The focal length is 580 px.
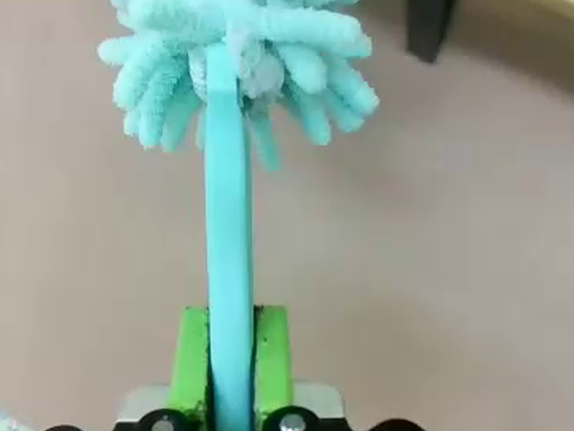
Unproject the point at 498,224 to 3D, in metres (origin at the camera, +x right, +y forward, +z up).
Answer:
(0.147, 0.383, -0.006)

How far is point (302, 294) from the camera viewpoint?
40.5cm

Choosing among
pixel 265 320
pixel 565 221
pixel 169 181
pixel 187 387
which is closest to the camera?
pixel 187 387

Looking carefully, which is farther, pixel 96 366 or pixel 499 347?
pixel 96 366

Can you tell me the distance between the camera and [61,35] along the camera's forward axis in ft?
1.487

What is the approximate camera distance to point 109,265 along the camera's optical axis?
1.422 feet

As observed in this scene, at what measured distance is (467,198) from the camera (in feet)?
1.272

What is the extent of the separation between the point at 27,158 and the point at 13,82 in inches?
2.93

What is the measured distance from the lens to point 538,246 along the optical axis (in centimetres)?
37.7

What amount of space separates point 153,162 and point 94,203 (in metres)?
0.060

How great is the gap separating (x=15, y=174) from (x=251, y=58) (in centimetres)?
40.7

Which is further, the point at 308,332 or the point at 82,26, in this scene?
the point at 82,26

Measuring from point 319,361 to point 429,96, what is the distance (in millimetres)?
202

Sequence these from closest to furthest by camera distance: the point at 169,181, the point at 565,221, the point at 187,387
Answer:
1. the point at 187,387
2. the point at 565,221
3. the point at 169,181

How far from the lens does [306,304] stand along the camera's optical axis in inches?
15.93

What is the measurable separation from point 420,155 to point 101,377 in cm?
29.7

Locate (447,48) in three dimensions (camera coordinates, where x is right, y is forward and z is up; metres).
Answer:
(0.118, 0.394, 0.119)

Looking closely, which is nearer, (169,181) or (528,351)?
(528,351)

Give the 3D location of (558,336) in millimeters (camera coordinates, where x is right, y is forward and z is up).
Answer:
(193, 371, -84)

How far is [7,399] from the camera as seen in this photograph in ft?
1.460

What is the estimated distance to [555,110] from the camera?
1.238 feet

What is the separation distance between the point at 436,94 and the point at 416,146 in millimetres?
39

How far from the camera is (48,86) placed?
0.453 meters
